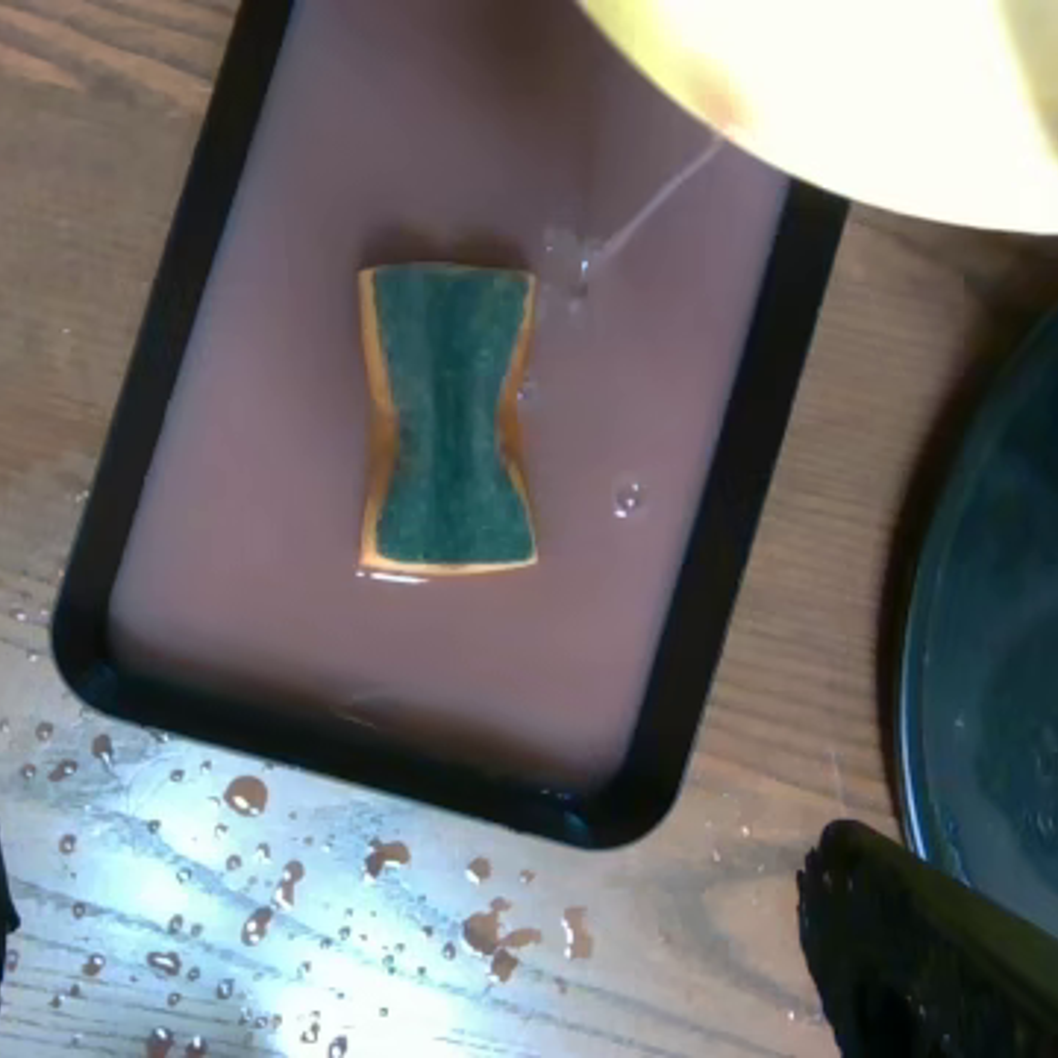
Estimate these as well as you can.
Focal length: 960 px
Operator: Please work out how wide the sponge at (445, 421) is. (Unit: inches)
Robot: I'd say 1.7 in.
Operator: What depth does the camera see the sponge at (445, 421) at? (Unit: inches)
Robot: 11.2 in.
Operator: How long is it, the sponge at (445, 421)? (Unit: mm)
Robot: I'd say 92 mm.
